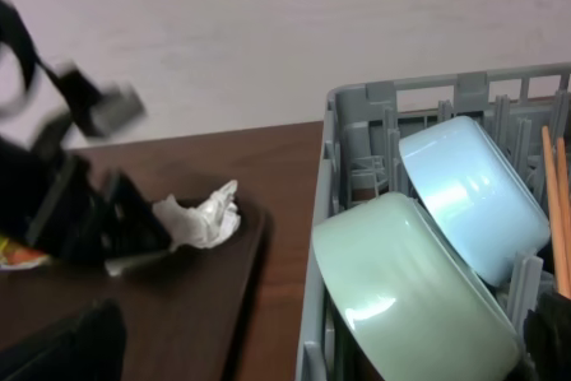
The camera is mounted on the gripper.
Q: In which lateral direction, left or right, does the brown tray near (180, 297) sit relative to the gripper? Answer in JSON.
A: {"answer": "left"}
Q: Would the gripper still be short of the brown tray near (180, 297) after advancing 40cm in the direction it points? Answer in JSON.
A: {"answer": false}
